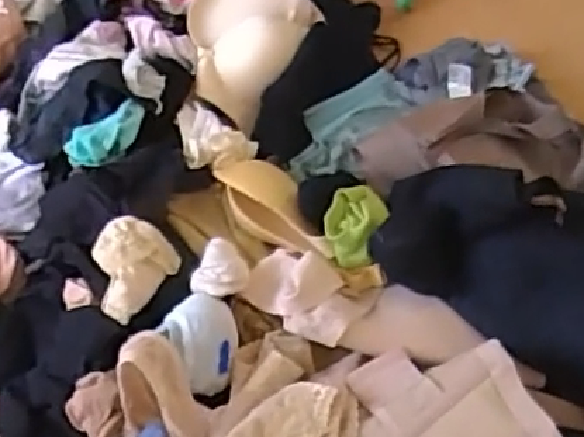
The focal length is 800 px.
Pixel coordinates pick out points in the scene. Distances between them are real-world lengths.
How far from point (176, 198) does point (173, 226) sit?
0.143ft

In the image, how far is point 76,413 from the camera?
0.701 m

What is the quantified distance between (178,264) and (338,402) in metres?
0.206

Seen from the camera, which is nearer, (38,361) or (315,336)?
(315,336)

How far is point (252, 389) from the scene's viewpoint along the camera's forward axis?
0.659m

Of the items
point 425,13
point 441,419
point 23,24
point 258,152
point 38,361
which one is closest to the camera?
point 441,419

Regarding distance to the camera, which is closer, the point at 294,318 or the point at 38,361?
the point at 294,318

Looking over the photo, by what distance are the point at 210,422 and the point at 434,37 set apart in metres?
0.613

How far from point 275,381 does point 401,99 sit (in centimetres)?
40.3

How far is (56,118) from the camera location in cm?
84.5

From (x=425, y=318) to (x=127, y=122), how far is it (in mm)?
356

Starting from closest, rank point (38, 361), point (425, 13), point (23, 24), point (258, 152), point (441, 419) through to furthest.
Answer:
point (441, 419) → point (38, 361) → point (258, 152) → point (23, 24) → point (425, 13)

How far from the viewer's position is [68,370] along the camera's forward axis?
726mm

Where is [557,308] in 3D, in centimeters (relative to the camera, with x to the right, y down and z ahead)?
(23.6, 8.0, 69.5)

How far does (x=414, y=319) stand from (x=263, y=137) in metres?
0.298

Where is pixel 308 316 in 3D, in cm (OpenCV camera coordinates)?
(1.4, 8.4, 68.0)

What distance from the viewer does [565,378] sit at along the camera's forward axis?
69.3cm

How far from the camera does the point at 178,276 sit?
0.734m

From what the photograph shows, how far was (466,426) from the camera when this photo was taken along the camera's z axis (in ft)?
1.967

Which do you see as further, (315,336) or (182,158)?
(182,158)

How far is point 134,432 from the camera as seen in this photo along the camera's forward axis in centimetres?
68.1

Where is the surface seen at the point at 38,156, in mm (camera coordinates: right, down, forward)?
(-255, -62, 831)

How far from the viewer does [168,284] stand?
2.389 feet
